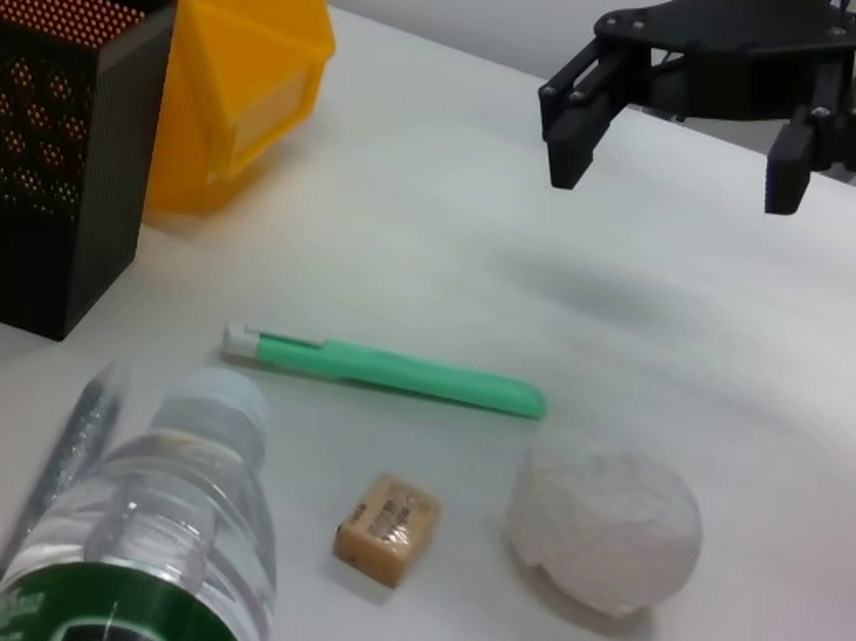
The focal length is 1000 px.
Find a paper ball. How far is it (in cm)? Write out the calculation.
Position in the image: (600, 516)
Edge pixels: (569, 594), (640, 452)
Span in the image = sqrt((640 - 569)^2 + (594 - 452)^2) = 159 px
True span ≈ 4.8 cm
Distance from the camera = focal length * true span / span in the image = 1000 * 4.8 / 159 = 30.2 cm
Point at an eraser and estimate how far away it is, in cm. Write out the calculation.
Position in the image: (380, 541)
Edge pixels: (355, 509), (423, 550)
Span in the image = sqrt((423 - 355)^2 + (550 - 509)^2) = 79 px
True span ≈ 2.3 cm
Distance from the camera = focal length * true span / span in the image = 1000 * 2.3 / 79 = 29.1 cm
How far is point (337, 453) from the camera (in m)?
0.344
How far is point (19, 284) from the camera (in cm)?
35.0
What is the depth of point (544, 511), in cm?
30.2
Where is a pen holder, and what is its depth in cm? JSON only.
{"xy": [23, 58], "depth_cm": 30.7}
